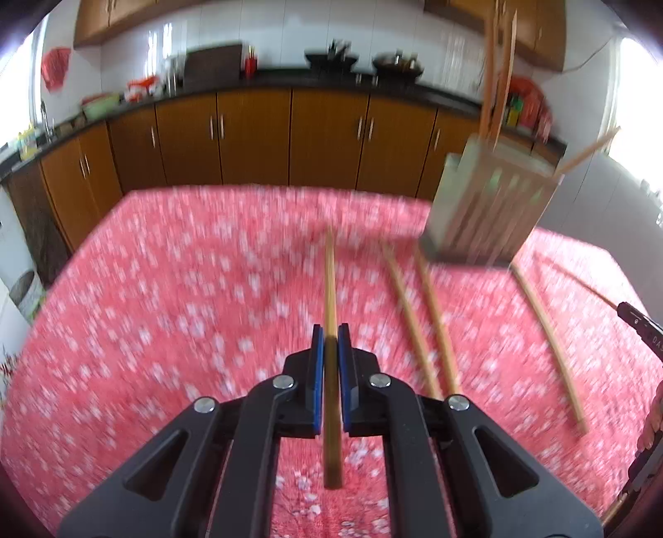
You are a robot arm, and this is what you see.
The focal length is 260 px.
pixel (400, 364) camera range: 7 inches
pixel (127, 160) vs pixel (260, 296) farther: pixel (127, 160)
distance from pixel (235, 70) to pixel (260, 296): 69 inches
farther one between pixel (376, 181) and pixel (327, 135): pixel (376, 181)
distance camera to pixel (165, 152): 43 inches
